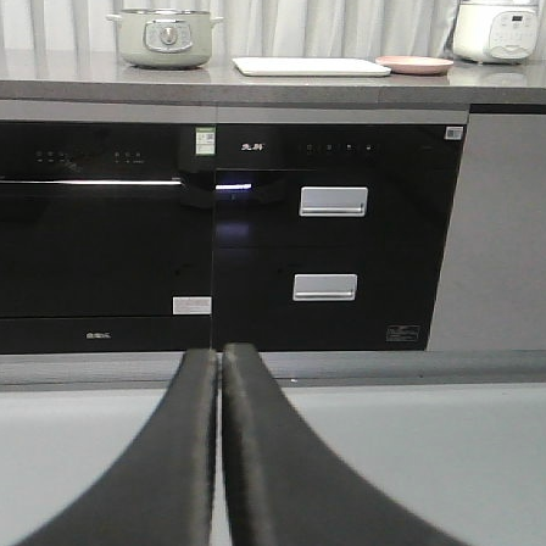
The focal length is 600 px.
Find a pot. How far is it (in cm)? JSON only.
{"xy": [157, 38], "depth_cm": 147.8}
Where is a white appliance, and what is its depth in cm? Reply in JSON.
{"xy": [495, 32], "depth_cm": 174.2}
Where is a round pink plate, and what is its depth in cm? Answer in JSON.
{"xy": [404, 65], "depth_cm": 152.7}
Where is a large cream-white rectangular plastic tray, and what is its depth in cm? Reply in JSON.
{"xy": [251, 66], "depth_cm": 154.6}
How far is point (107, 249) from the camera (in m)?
1.486
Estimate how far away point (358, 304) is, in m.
1.598
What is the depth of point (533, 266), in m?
1.628
